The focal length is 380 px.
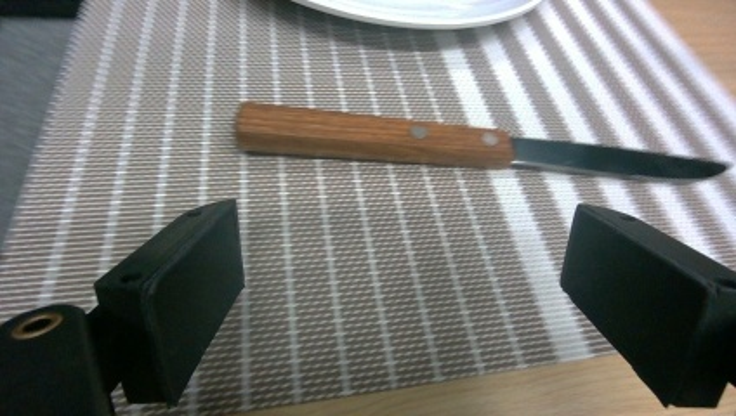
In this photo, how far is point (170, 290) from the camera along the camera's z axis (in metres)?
0.06

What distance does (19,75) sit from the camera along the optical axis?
2.835 ft

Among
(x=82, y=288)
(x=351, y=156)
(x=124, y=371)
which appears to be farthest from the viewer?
(x=351, y=156)

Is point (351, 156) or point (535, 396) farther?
point (351, 156)

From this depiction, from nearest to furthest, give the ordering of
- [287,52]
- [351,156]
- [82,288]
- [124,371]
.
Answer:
[124,371] → [82,288] → [351,156] → [287,52]

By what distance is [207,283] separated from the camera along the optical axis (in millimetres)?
76

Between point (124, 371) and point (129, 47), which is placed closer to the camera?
point (124, 371)

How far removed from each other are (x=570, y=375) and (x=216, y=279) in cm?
10.2

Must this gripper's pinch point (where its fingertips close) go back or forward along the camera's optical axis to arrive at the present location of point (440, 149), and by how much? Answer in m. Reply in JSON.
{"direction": "forward", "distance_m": 0.020}

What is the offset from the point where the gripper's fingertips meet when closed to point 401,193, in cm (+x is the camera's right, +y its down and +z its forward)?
(0.2, -1.3, 2.0)

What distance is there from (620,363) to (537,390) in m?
0.03

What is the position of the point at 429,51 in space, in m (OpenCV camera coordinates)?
(0.029, -0.074, 0.175)

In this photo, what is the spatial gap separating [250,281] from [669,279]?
98mm

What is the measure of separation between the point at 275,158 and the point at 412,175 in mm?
49

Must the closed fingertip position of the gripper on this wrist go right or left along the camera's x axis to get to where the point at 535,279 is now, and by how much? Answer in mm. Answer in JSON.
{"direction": "right", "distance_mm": 46}

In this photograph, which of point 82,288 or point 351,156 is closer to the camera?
point 82,288

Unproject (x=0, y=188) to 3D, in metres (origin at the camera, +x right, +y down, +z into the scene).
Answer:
(-0.725, -0.040, 0.739)

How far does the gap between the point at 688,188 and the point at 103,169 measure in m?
0.22

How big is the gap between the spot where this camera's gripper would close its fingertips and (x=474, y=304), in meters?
0.03

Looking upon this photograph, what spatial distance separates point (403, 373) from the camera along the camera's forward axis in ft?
0.34

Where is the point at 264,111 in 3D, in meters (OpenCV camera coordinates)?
(-0.035, -0.033, 0.127)

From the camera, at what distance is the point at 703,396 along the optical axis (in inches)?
2.49

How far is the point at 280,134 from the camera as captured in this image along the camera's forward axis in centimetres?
12.5

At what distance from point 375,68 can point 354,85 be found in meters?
0.01

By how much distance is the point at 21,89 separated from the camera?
2.788 feet

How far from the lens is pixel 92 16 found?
156mm

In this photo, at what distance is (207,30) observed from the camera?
16.1cm
